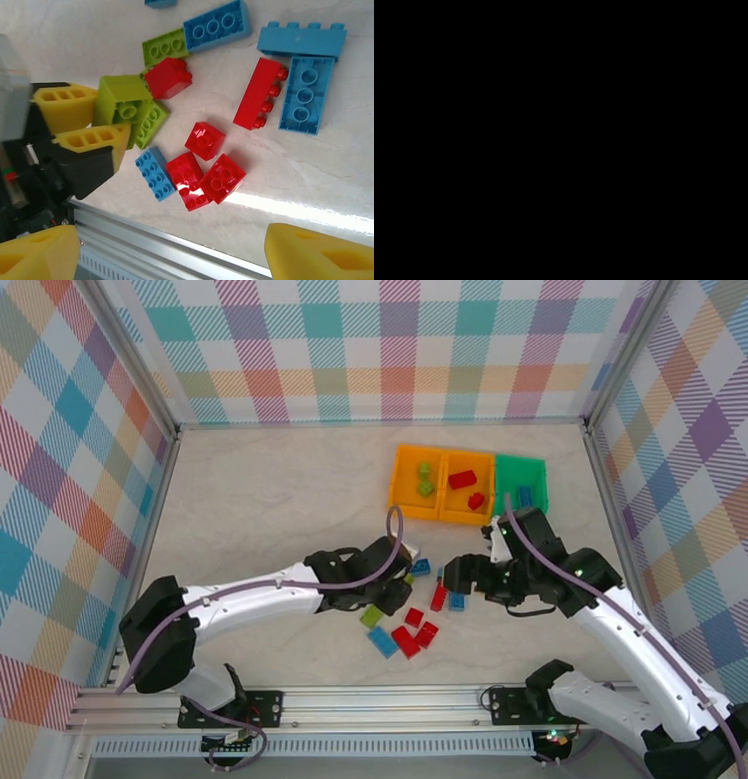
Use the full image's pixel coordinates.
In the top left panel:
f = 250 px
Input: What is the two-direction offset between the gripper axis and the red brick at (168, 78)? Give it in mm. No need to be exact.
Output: left 0 and up 14
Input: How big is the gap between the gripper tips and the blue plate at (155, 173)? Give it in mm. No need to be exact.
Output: 226
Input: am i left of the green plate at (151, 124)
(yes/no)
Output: no
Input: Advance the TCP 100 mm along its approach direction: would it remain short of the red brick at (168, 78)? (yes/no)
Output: yes
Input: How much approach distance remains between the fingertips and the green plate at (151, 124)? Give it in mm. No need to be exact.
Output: 231
